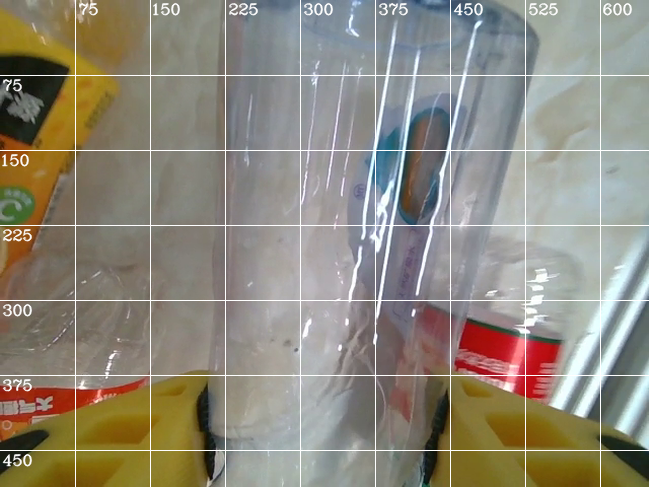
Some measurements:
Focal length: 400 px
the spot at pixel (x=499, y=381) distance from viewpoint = 151 mm
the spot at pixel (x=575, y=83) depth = 214 mm
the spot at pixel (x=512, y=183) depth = 213 mm
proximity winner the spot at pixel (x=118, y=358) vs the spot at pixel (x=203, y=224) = The spot at pixel (x=118, y=358)
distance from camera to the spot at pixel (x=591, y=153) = 218 mm
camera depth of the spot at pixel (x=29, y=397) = 137 mm
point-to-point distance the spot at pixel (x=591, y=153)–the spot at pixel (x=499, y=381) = 148 mm
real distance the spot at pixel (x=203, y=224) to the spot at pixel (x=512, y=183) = 163 mm
